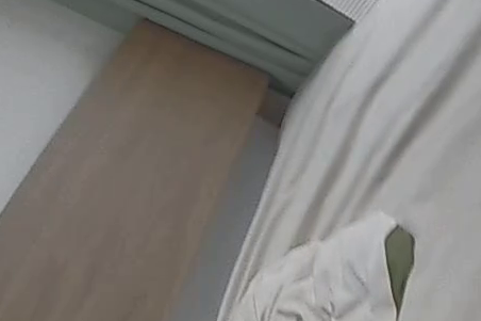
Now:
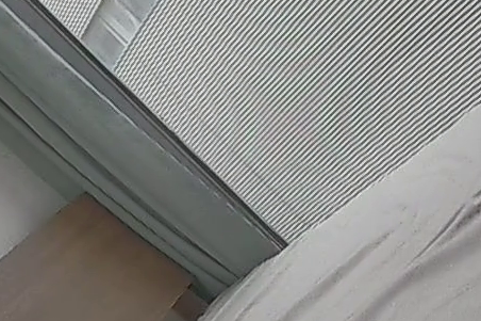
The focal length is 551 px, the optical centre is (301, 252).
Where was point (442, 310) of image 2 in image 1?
out of view
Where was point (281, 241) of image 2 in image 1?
[349, 16]
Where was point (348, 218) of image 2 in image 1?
out of view
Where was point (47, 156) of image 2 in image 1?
out of view
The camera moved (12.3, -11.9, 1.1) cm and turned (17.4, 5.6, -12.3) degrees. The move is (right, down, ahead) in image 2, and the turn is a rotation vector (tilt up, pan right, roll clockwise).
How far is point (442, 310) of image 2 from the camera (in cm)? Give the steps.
Match in image 1: out of view, so can't triangulate
Depth ≈ 49.6 cm
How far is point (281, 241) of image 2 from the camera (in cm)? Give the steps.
Match in image 1: (349, 16)
Lens distortion: too large to triangulate
Depth ≈ 143.5 cm
